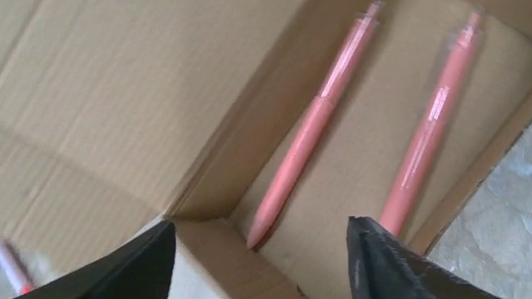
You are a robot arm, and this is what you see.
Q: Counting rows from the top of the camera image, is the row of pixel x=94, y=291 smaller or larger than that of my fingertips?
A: larger
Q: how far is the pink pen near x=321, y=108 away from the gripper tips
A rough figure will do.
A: ~0.09 meters
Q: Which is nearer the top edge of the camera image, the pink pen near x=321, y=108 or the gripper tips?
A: the pink pen near x=321, y=108
